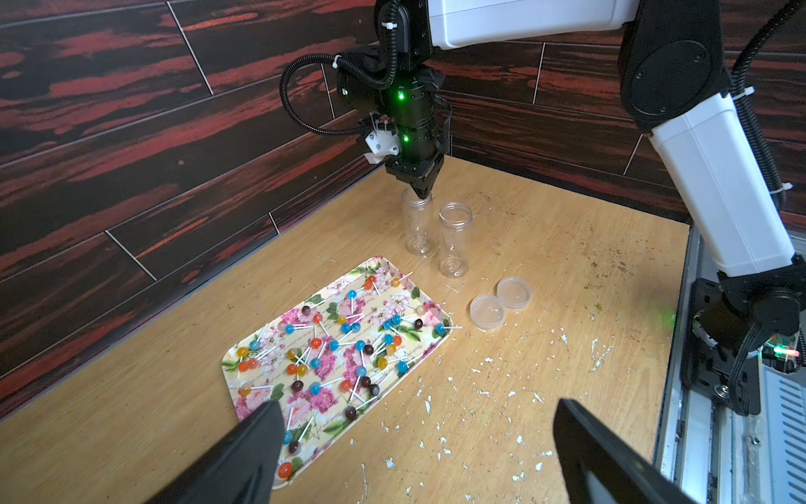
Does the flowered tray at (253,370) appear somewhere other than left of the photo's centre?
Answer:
no
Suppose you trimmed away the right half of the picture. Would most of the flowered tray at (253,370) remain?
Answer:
yes
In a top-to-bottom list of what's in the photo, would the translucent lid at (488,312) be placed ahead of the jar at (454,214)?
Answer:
no
